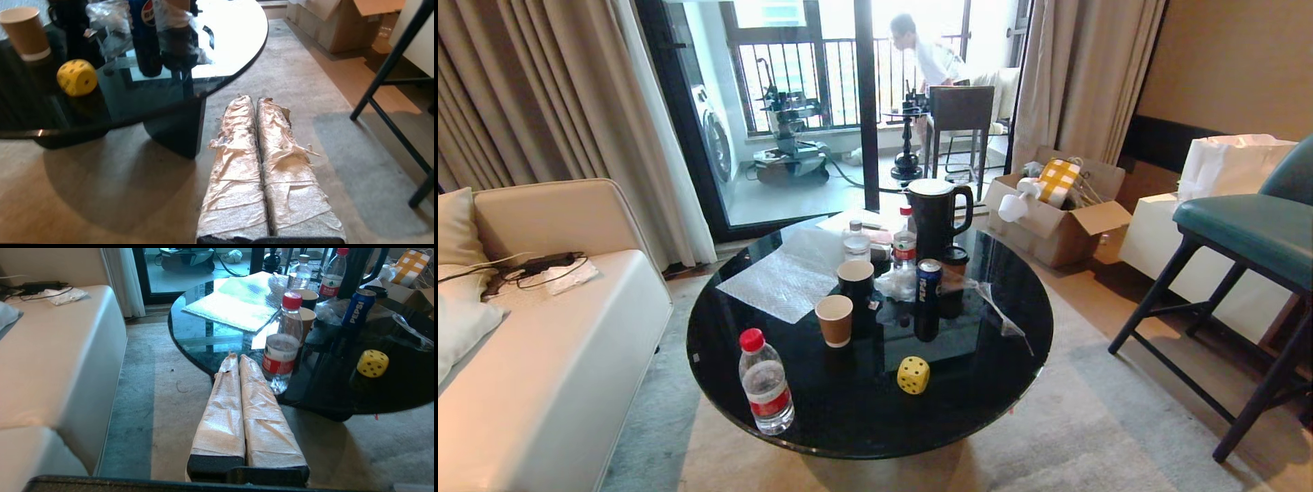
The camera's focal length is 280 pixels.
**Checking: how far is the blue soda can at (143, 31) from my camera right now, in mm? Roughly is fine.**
691 millimetres.

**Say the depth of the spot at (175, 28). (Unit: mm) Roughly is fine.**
743 millimetres.

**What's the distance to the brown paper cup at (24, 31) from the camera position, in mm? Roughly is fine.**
590 millimetres.

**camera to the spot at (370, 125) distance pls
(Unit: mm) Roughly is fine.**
1092 millimetres.

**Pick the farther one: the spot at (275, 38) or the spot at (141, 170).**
The spot at (275, 38).

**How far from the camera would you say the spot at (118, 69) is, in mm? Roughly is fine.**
613 millimetres.

